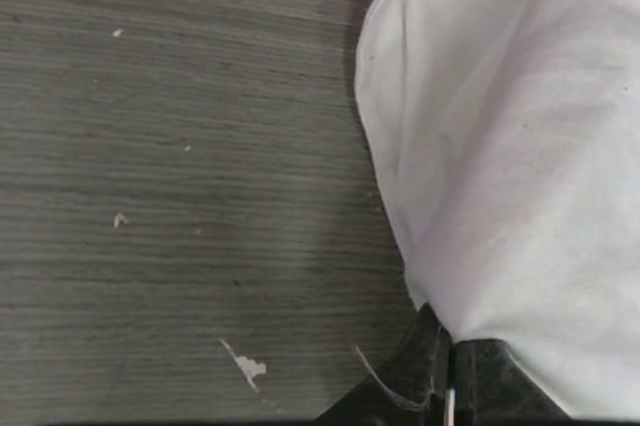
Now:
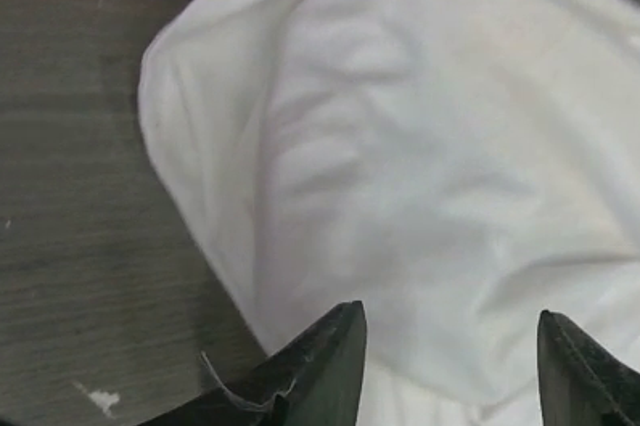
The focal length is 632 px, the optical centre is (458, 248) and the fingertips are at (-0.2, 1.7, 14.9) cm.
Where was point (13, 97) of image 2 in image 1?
[219, 7]
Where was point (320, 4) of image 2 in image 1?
out of view
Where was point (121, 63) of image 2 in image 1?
out of view
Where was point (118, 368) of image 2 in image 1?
[270, 334]
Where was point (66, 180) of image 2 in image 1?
[256, 110]
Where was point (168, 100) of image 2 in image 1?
[387, 34]
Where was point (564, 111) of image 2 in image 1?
out of view
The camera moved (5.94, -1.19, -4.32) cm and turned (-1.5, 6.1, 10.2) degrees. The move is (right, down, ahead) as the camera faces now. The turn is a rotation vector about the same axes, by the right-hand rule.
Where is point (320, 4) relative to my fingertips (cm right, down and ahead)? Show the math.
Same point in image 1: out of view, so can't triangulate
Depth by eye ≈ 25.6 cm
Right of the camera = (x - centre x) · depth / focal length = (320 - 458) · 25.6 / 632 = -5.6 cm
Down from the camera = (y - centre y) · depth / focal length = (4 - 248) · 25.6 / 632 = -9.9 cm
Offset = (right, down, depth) - fingertips = (-5.6, -9.9, 25.6) - (-0.2, 1.7, 14.9) = (-5.4, -11.6, 10.7) cm
Between the fingers? no
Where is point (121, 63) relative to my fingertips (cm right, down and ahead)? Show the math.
Same point in image 1: out of view, so can't triangulate
Depth by eye ≈ 27.6 cm
Right of the camera ≈ -14.9 cm
Down from the camera ≈ -8.2 cm
Offset = (right, down, depth) - fingertips = (-14.9, -8.2, 27.6) - (-0.2, 1.7, 14.9) = (-14.7, -9.9, 12.7) cm
Between the fingers? no
